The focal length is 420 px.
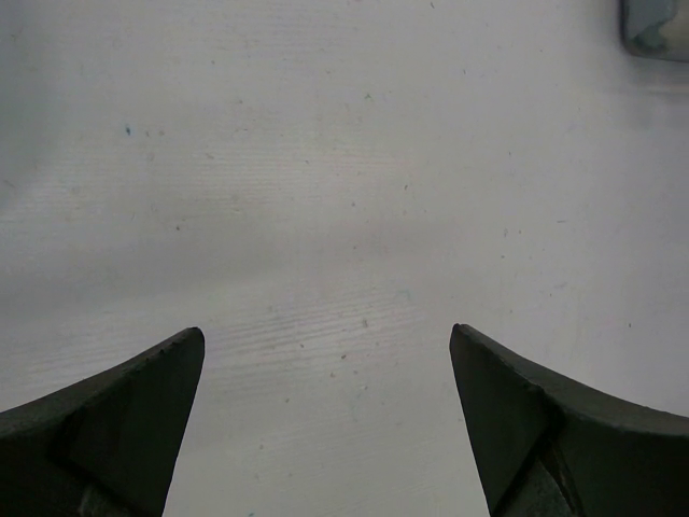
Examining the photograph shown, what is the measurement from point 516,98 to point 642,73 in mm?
155

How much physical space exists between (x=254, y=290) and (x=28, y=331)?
0.129 m

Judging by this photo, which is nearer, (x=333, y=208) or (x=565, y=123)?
(x=333, y=208)

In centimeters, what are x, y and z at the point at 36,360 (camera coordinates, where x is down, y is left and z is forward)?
(5.7, 18.2, 23.9)

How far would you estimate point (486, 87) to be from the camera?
1.092ft

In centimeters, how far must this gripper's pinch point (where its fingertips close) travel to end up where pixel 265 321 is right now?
14.7

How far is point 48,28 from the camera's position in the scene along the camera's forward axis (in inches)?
9.03

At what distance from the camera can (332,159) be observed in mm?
293

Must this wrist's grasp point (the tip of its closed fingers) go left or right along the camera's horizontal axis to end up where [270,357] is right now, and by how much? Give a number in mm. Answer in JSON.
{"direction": "left", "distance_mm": 47}

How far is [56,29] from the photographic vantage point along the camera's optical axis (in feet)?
0.757

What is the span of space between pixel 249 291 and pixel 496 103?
244mm

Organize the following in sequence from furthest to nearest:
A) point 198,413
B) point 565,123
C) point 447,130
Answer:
point 565,123
point 447,130
point 198,413

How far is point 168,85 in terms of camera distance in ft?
0.828

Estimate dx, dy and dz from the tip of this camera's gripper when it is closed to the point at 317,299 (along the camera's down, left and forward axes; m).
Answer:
(0.002, 0.016, 0.148)

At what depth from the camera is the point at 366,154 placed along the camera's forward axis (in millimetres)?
301

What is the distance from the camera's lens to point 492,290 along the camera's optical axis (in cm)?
35.1

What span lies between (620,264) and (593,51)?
7.82 inches

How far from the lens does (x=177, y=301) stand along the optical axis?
0.264 m

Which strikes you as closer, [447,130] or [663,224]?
[447,130]

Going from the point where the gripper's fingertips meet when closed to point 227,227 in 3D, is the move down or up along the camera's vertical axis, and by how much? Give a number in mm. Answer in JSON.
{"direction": "up", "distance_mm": 47}

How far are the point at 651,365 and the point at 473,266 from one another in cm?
25.5

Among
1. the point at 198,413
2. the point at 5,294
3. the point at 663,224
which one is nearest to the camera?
the point at 5,294

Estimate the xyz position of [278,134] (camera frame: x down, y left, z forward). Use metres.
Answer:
(-0.085, 0.049, 0.278)

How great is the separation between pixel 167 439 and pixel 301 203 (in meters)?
0.195

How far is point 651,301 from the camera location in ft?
1.393

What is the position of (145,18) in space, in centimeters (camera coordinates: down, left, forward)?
(-14.4, 12.2, 24.5)

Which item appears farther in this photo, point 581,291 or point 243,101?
point 581,291
